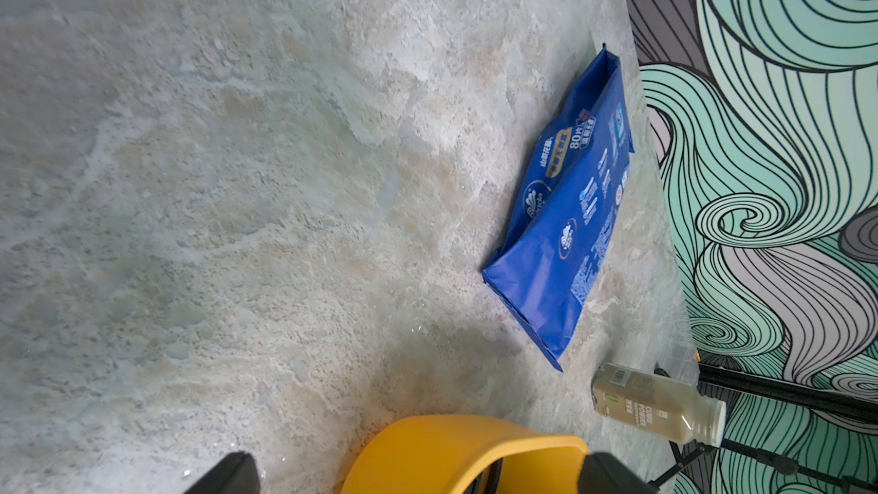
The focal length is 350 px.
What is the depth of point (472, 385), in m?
0.236
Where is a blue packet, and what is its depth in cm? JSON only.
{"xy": [543, 270], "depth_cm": 23.8}
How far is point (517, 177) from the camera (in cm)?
25.0
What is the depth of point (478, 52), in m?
0.213
